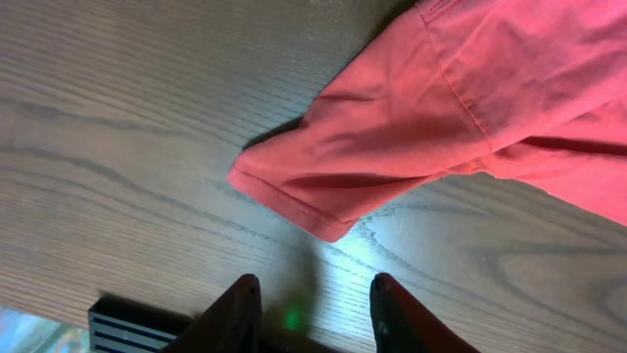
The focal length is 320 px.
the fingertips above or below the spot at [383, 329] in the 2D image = above
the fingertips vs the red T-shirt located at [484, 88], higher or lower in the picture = lower
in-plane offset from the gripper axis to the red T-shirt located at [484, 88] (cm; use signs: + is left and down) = (-11.3, -3.2)
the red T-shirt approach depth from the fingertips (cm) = 14.5
